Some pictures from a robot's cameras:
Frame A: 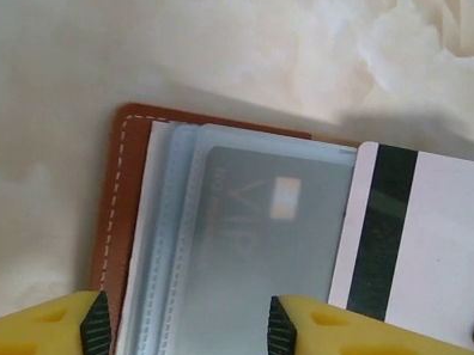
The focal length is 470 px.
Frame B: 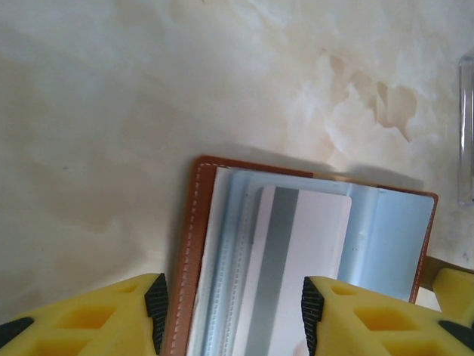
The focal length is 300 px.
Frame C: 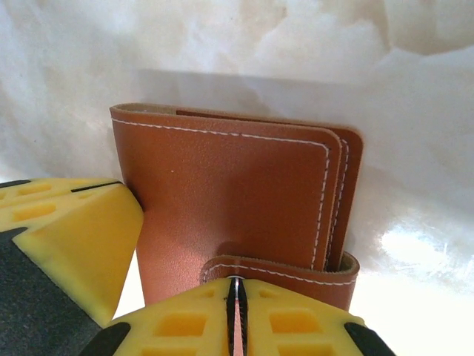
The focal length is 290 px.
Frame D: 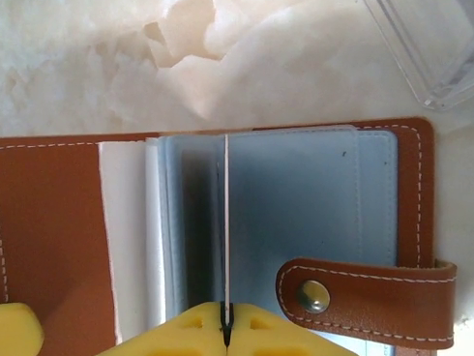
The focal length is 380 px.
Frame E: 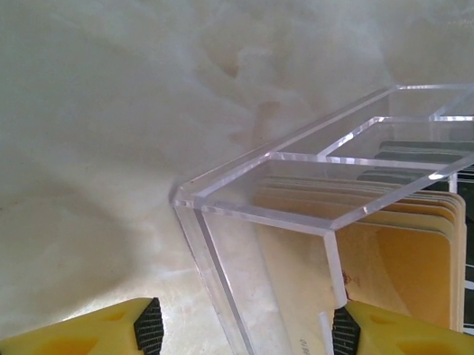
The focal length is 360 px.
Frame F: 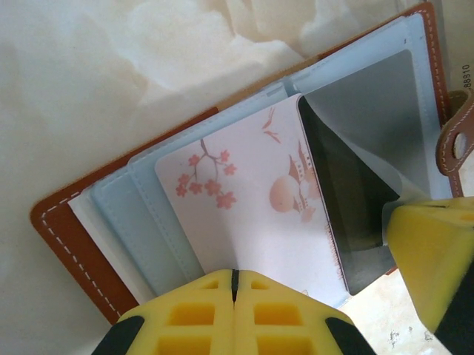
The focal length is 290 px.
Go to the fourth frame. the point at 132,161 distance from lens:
11 cm.
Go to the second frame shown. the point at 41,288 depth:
9 cm.
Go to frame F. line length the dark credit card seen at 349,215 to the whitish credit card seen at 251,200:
4 cm.
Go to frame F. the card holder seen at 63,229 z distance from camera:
8 cm.
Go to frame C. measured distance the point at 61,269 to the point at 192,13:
8 cm.
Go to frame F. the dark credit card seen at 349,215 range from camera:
11 cm.
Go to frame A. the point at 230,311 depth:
13 cm.
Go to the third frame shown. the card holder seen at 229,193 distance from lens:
8 cm.
